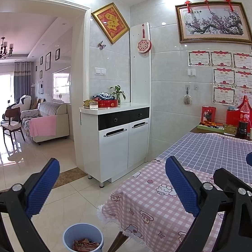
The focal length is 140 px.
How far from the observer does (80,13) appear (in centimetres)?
122.9

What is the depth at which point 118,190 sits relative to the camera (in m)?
0.455

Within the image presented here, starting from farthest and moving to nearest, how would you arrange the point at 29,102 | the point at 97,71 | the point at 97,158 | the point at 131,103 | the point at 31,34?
the point at 29,102, the point at 31,34, the point at 131,103, the point at 97,71, the point at 97,158

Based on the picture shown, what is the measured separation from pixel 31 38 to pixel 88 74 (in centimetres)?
315.8

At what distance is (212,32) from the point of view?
1103mm

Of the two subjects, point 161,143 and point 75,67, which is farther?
point 161,143

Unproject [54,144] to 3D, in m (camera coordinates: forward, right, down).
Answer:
(2.589, -1.464, 0.396)

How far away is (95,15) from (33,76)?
15.929 ft

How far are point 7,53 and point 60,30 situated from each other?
5.607 ft

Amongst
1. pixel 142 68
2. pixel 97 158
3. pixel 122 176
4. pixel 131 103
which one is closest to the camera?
pixel 97 158

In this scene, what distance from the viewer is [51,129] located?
2.563m

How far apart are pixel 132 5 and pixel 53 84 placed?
9.258 ft

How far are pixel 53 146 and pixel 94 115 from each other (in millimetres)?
1757

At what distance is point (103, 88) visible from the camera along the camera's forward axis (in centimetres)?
163.0

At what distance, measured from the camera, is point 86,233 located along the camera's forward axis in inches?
27.59

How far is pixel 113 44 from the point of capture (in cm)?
162.8

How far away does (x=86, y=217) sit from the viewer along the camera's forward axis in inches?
39.11

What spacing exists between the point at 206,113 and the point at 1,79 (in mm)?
6558

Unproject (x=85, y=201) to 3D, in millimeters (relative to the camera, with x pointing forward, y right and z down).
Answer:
(1206, -390, 759)

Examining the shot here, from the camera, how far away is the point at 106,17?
144.0 cm

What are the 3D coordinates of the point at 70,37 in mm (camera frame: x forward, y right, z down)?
(2480, -1207, -1999)

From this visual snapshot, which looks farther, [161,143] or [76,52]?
[161,143]
